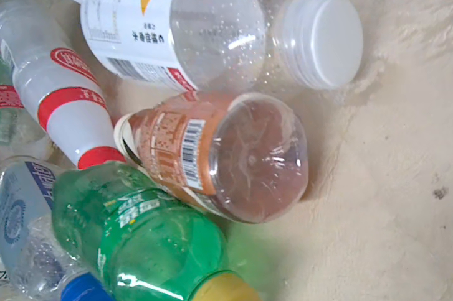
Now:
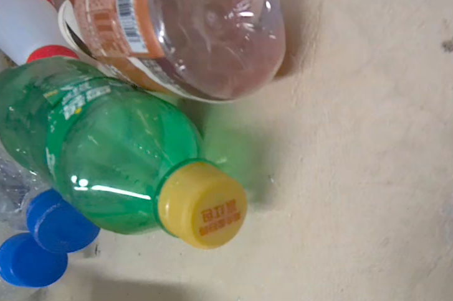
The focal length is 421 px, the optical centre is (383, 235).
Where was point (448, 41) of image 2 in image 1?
[438, 190]
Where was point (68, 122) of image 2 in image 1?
[123, 230]
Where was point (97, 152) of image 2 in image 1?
[144, 257]
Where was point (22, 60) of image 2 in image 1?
[76, 156]
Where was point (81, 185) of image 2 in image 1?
[126, 282]
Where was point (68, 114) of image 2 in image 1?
[123, 222]
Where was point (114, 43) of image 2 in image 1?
[173, 175]
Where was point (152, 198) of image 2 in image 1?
[185, 300]
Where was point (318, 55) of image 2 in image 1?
[334, 186]
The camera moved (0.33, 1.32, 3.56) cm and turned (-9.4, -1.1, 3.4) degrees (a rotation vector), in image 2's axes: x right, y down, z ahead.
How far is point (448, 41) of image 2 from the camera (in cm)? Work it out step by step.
Same point in image 1: (438, 190)
Lens distortion: small, but non-square pixels can throw off triangulation
Estimated depth ≈ 15.1 cm
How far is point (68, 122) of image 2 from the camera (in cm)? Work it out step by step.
Same point in image 1: (123, 230)
Lens distortion: small, but non-square pixels can throw off triangulation
Estimated depth ≈ 17.4 cm
